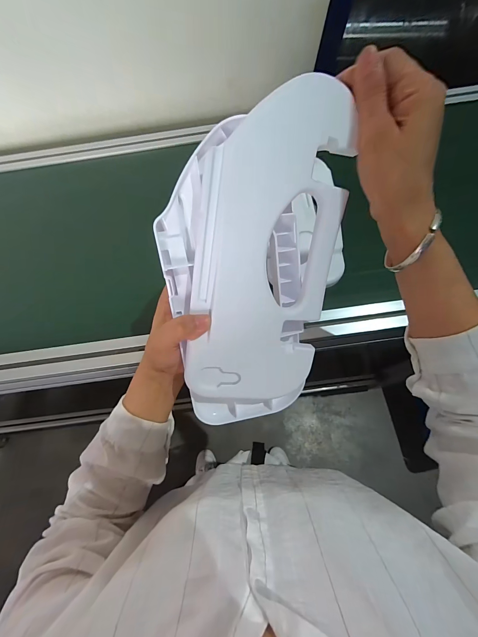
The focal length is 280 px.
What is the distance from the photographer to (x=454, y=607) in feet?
0.582

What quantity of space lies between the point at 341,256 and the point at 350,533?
0.355 m

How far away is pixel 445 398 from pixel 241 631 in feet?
0.802

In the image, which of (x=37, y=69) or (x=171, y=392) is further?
(x=37, y=69)

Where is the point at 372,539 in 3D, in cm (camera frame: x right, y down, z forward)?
(10.5, 17.5, 22.1)

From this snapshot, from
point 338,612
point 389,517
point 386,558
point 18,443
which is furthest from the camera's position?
point 18,443

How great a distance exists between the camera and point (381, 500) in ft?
0.871

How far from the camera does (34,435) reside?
134.2 cm

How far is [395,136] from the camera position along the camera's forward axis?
0.190 m

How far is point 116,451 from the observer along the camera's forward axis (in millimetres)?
301

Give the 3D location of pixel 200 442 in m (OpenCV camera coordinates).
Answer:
(-0.196, 0.627, 1.415)

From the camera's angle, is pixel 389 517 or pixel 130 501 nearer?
pixel 389 517

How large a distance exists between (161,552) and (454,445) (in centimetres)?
28.1

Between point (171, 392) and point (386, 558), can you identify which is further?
point (171, 392)

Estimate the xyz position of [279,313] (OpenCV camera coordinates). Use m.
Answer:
(0.036, -0.005, 0.249)

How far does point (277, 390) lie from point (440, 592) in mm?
171

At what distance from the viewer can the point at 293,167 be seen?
0.208 meters

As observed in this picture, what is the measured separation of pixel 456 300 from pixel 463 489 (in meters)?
0.159

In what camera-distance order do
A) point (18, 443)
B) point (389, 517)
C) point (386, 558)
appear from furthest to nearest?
1. point (18, 443)
2. point (389, 517)
3. point (386, 558)

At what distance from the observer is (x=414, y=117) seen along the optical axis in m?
0.184

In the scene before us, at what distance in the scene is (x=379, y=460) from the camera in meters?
1.394

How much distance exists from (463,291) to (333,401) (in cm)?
138.2

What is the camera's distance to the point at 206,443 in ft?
4.670
